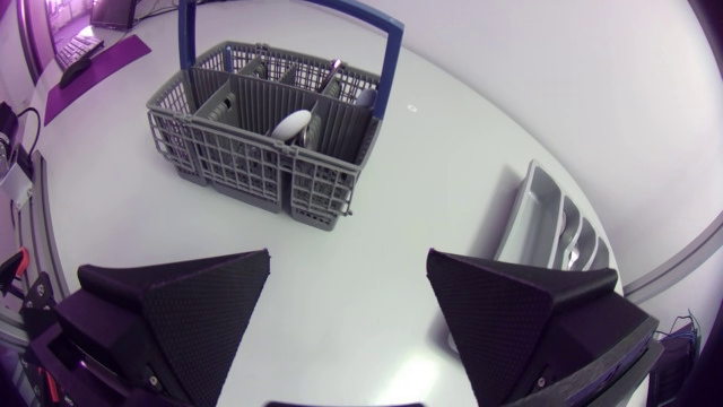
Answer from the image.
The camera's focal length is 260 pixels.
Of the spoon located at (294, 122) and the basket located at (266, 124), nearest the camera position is the spoon.
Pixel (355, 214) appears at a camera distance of 30.3 centimeters.
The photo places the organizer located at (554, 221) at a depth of 31.9 centimeters.
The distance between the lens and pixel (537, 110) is 51.7 centimeters.
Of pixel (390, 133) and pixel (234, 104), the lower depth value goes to pixel (234, 104).
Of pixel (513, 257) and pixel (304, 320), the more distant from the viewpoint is pixel (513, 257).
